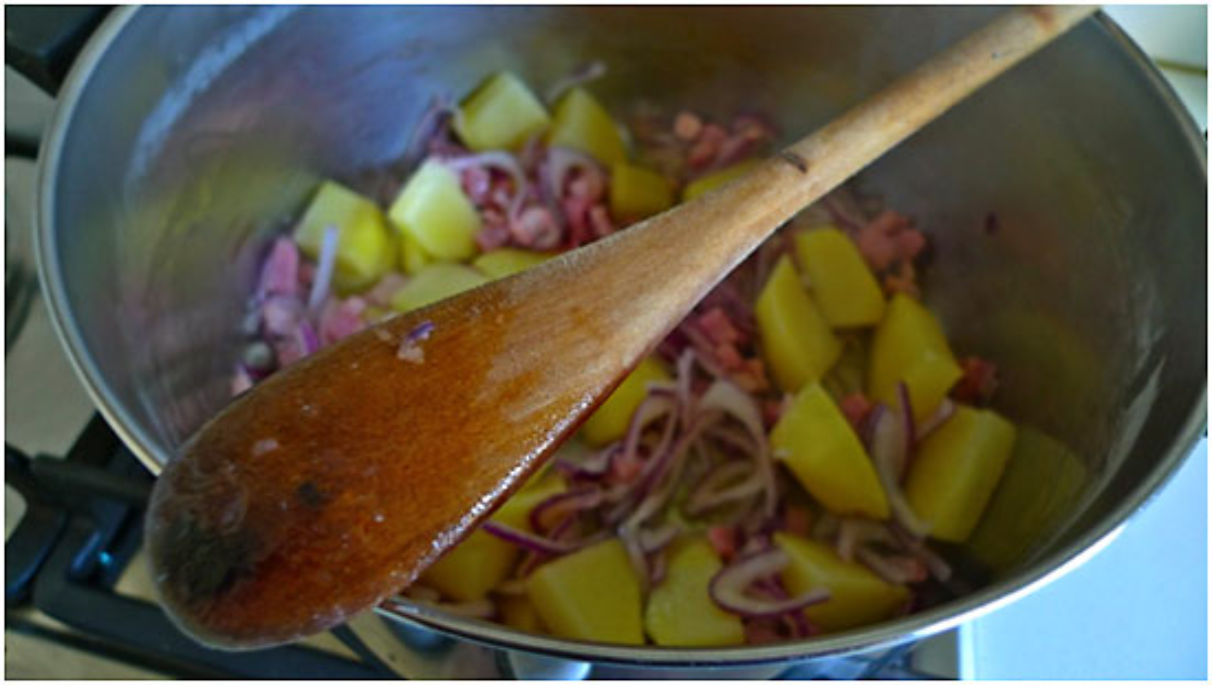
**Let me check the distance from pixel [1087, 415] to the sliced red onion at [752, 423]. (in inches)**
3 inches.

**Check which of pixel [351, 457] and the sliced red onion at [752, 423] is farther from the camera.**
The sliced red onion at [752, 423].

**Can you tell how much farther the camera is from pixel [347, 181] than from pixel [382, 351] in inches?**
5 inches.

